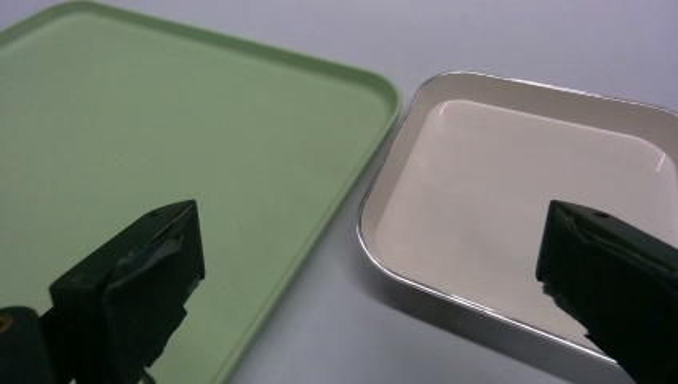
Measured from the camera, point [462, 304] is 5.4 in away.
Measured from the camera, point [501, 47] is 10.7 in away.
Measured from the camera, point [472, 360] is 5.5 in away.
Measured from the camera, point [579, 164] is 7.7 in away.
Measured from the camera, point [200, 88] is 10.3 in away.
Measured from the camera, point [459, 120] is 8.8 in away.
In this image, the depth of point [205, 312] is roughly 6.3 in.
